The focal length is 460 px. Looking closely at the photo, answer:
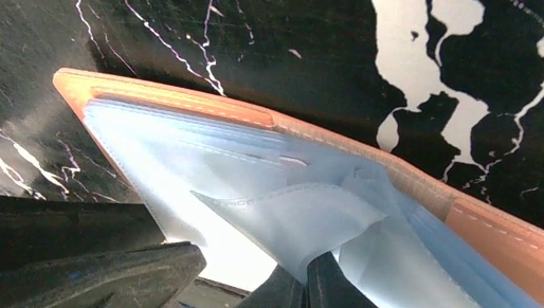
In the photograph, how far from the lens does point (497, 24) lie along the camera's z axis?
0.065 m

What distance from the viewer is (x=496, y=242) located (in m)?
0.090

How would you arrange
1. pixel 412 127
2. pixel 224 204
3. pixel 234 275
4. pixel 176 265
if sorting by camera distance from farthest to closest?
pixel 234 275 > pixel 176 265 > pixel 224 204 > pixel 412 127

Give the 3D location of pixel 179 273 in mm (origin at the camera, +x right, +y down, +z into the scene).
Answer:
(-30, 39, 152)

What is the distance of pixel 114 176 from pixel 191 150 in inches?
2.91

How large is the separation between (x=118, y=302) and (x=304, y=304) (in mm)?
69

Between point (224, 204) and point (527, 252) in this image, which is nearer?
point (527, 252)

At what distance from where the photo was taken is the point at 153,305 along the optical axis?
0.151 meters

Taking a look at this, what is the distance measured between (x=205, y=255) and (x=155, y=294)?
31mm

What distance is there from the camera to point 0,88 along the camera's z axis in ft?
0.523

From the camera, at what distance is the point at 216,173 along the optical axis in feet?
0.393

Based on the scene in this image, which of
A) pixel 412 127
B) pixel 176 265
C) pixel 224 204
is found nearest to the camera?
pixel 412 127

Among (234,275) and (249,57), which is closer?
(249,57)

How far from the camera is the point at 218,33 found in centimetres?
9.3

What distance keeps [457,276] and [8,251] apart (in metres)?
0.124

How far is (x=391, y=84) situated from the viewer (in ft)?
0.271

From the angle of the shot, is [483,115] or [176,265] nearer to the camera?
[483,115]

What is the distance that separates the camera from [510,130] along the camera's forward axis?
7.8cm

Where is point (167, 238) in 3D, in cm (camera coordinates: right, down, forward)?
(-3.9, 3.2, 17.5)

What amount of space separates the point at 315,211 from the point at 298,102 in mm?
26

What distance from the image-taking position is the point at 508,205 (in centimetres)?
9.4

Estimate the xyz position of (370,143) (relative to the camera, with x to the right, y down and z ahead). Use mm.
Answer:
(22, -2, 98)

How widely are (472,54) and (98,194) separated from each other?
0.578 ft
